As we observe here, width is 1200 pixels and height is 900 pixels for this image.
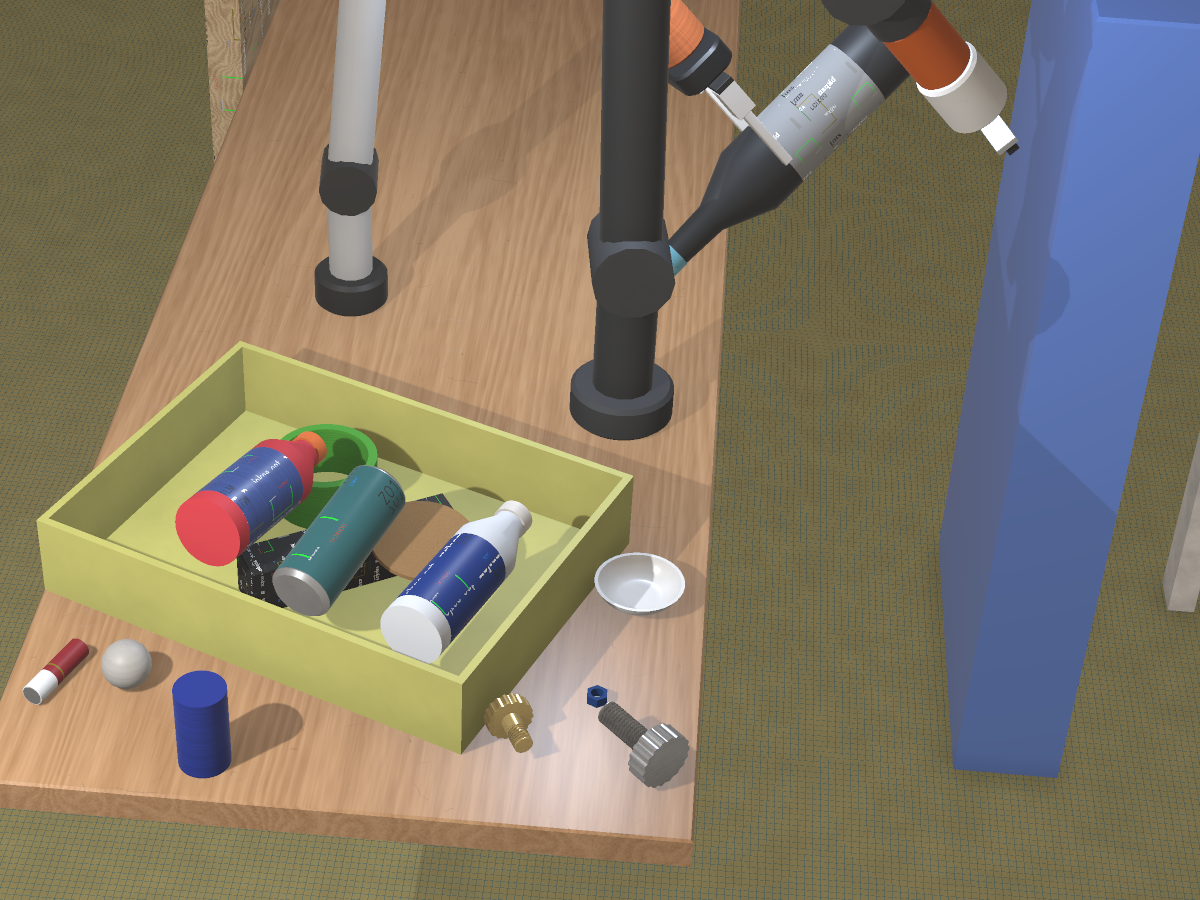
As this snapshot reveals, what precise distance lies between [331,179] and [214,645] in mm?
525

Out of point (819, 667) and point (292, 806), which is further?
point (819, 667)

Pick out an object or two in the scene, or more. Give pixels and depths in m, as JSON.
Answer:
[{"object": "bottle", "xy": [455, 584], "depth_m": 1.892}, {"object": "ball", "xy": [126, 664], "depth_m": 1.887}]

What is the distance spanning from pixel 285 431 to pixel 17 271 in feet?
6.52

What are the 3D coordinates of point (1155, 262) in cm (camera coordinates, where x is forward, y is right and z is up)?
(268.4, 62.5, 21.1)

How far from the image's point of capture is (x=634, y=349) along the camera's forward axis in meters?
2.17

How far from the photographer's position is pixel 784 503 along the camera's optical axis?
362.3 centimetres

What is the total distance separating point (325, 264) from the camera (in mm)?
2356

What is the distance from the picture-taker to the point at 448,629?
1.87 metres

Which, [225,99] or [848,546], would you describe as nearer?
[225,99]

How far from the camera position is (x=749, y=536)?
3555mm

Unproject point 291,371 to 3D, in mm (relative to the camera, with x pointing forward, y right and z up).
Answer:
(2156, -279, 71)

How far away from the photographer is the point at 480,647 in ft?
6.45

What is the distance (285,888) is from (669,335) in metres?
1.01

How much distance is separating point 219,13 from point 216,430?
856 mm

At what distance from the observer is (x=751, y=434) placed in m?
3.76

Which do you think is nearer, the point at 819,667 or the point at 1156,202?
the point at 1156,202

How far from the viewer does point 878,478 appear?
3683 millimetres
